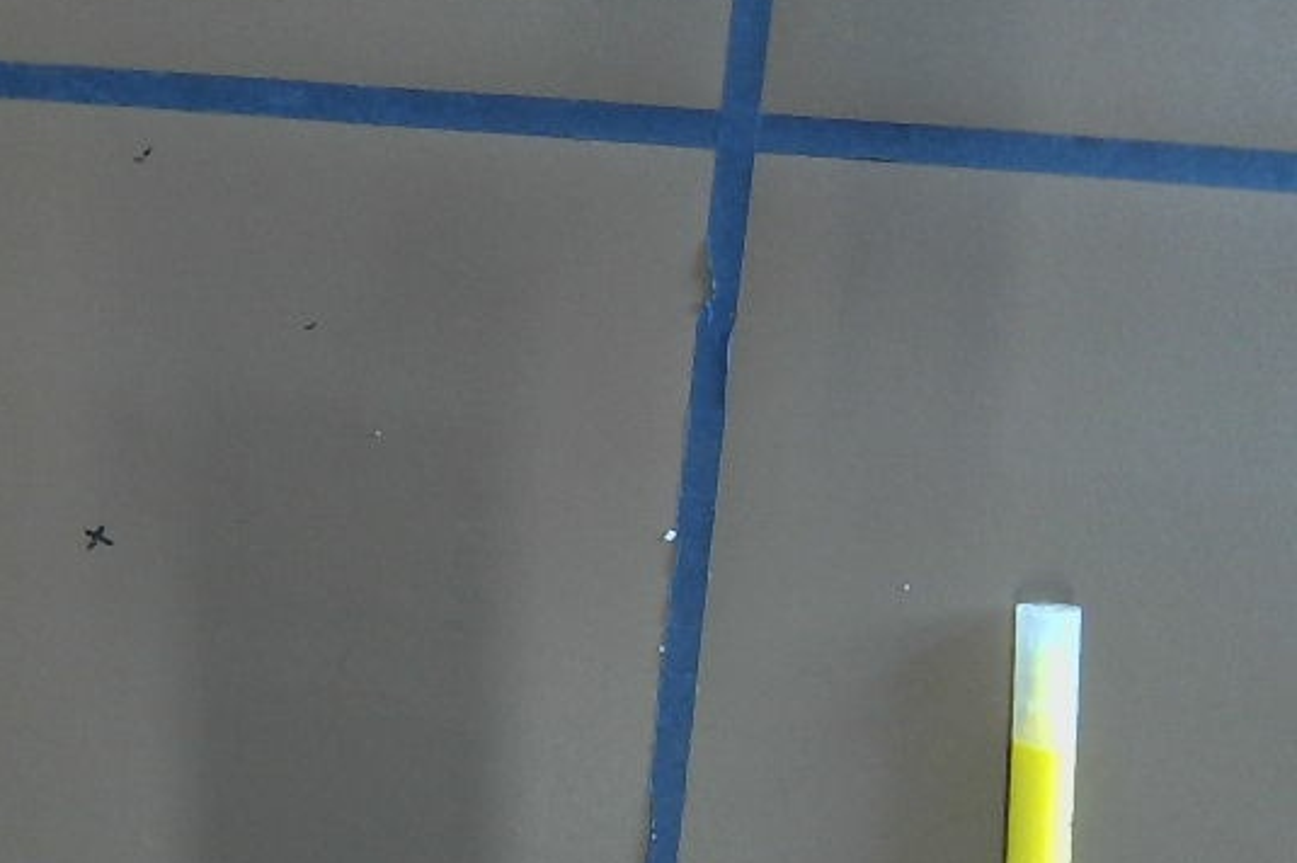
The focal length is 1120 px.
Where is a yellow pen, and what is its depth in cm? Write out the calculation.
Location: (1046, 663)
Opposite edges: (1006, 835), (1069, 837)
Size in pixels = sqrt((1069 - 1006)^2 + (837 - 835)^2) = 63 px
Physical size: about 1.6 cm
Distance from the camera = focal length * physical size / size in pixels = 1120 * 1.6 / 63 = 28.4 cm
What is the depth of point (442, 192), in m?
0.301
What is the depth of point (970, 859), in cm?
30.3
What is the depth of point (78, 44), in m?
0.306
